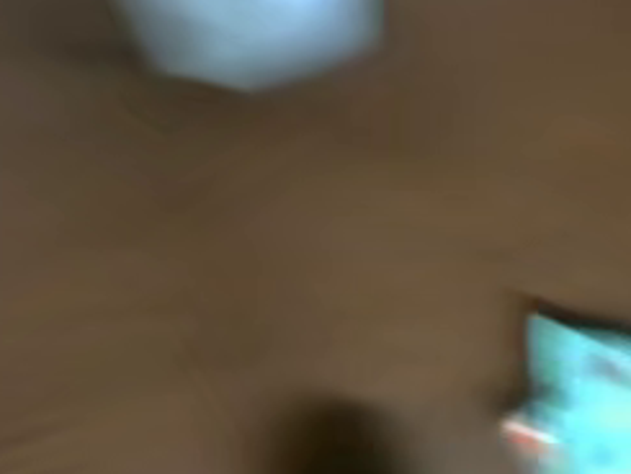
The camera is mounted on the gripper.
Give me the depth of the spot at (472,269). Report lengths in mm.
439
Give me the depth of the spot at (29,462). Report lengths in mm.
421
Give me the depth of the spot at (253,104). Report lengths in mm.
467
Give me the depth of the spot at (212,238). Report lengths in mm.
448
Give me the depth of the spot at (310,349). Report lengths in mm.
431
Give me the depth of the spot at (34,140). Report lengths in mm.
464
